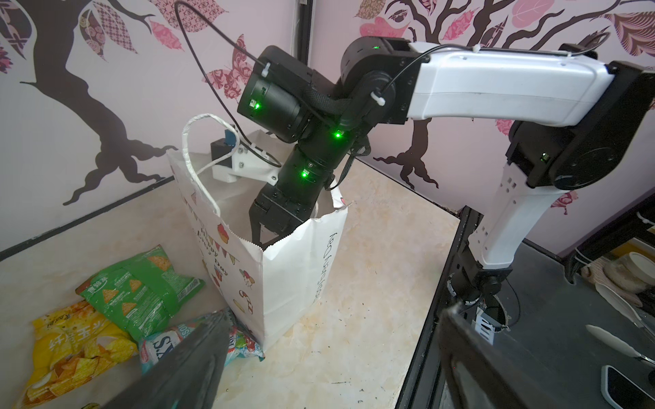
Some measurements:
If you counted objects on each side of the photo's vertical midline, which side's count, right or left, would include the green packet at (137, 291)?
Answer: left
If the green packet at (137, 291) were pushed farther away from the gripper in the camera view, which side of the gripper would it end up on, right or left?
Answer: left
